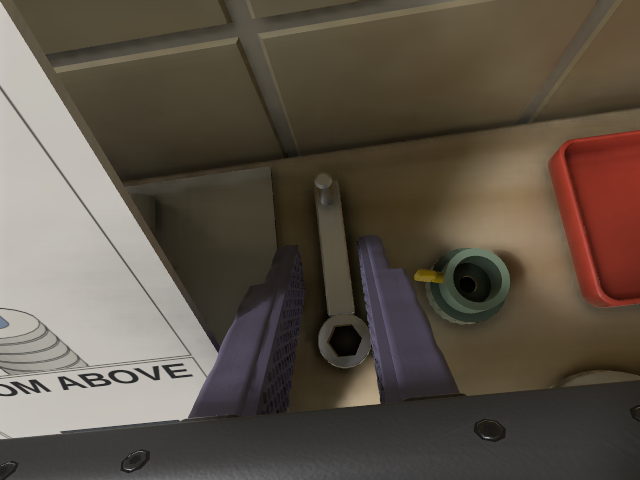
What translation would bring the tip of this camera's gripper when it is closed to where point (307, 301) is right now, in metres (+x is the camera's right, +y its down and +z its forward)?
(-0.013, 0.028, 0.058)

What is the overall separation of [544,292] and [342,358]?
128 millimetres

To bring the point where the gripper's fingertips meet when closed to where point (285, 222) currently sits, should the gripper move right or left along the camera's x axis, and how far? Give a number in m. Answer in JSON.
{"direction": "left", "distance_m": 0.029}

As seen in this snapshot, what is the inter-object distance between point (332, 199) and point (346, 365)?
98 millimetres

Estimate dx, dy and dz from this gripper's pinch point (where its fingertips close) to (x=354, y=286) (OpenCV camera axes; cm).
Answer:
(1.6, 1.8, 5.7)

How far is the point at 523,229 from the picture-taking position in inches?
10.36

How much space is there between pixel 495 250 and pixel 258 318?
0.596ft

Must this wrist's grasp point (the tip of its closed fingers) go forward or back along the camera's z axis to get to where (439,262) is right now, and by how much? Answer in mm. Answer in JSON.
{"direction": "forward", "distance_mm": 38}

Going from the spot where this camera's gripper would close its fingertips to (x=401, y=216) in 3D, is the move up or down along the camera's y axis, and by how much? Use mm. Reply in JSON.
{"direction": "up", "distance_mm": 27}

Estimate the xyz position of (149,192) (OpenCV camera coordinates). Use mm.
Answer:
(-119, -33, 293)

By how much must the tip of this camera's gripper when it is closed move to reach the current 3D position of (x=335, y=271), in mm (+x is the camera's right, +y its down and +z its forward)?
(4, 8, 45)

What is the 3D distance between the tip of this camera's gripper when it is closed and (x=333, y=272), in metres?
0.045

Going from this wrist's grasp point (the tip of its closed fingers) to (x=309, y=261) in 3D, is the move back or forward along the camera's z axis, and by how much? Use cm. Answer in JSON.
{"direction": "forward", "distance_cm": 6.4}

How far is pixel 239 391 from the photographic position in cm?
10.1

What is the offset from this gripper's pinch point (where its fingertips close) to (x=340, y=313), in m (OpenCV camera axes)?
(0.007, 0.032, 0.038)

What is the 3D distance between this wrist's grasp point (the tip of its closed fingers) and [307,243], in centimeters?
6.9

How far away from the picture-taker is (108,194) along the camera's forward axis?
0.298 feet

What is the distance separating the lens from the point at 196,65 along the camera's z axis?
0.648 feet

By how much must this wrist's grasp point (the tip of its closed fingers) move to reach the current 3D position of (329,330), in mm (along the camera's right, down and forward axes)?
(0, 41, 36)

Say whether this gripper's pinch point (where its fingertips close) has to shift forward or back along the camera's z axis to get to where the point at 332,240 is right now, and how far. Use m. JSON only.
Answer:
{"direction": "forward", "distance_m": 0.050}
